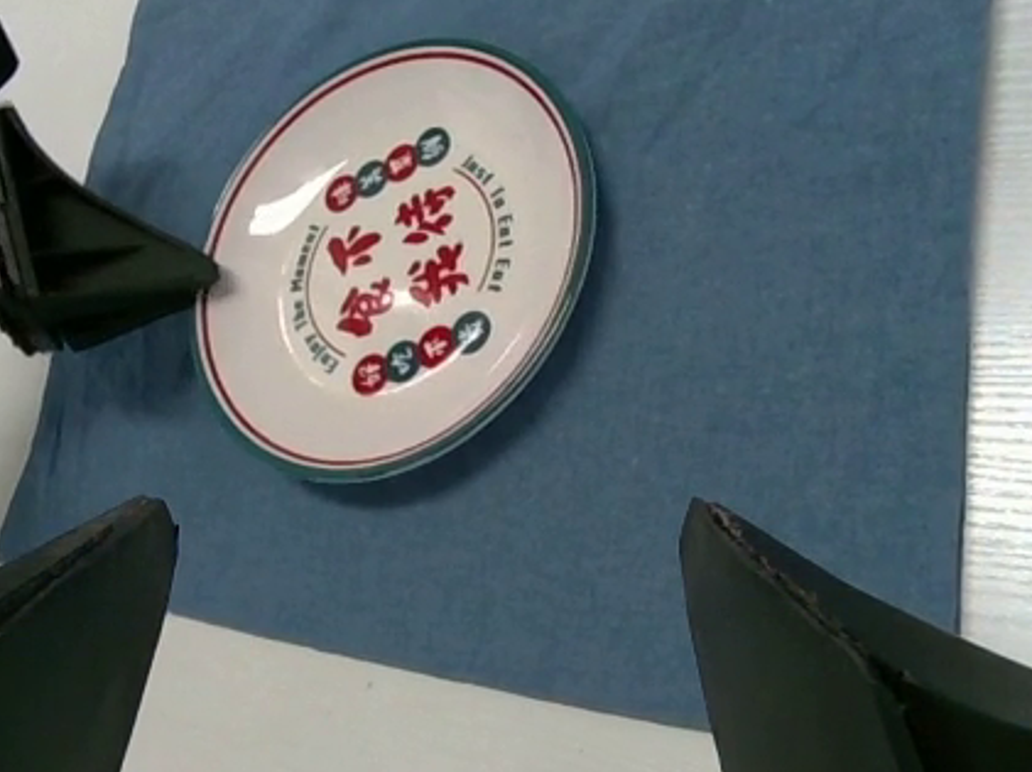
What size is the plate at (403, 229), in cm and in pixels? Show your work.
Actual size: about 19.7 cm
Opposite edges: (243, 436), (545, 84)
Size in pixels = sqrt((545 - 243)^2 + (436 - 84)^2) = 464 px
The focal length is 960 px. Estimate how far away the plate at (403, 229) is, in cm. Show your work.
Depth = focal length * actual size / size in pixels = 960 * 19.7 / 464 = 40.8 cm
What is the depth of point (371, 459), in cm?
38.9
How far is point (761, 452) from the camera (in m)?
0.317
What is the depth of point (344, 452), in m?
0.401
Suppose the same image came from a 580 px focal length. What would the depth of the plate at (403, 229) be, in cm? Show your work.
Depth = focal length * actual size / size in pixels = 580 * 19.7 / 464 = 24.6 cm
